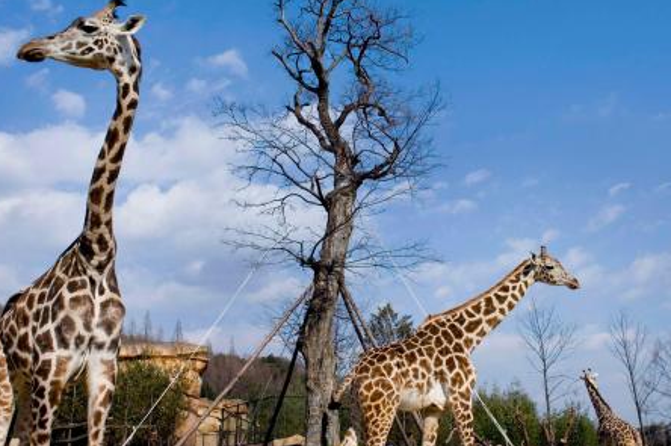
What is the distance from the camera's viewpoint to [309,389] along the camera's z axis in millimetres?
15377

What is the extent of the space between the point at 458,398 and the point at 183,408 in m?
23.0

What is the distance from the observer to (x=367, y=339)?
14055 millimetres

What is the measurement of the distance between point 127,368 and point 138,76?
26.8 metres

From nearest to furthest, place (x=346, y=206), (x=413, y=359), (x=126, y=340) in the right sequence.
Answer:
(x=413, y=359)
(x=346, y=206)
(x=126, y=340)

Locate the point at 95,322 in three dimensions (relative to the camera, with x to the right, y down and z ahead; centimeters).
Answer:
(-177, 74, 530)

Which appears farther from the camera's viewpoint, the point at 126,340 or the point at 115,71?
the point at 126,340

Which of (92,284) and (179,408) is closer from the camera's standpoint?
(92,284)

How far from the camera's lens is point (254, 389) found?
4045 cm

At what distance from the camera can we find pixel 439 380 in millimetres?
8946

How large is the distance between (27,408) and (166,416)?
24534 millimetres

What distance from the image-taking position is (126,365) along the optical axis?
31591 mm

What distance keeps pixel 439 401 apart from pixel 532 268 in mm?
2602

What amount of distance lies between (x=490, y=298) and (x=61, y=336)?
6.19 metres

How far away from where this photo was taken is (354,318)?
1435cm

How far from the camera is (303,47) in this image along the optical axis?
680 inches

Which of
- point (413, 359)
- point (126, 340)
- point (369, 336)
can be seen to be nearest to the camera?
point (413, 359)

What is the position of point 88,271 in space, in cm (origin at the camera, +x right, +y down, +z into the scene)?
(-190, 37, 550)

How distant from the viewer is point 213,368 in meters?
60.0

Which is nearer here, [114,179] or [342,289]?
[114,179]

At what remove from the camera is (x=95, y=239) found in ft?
18.1

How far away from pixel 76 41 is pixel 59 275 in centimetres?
184

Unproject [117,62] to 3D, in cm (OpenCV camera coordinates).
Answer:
(-176, -129, 569)
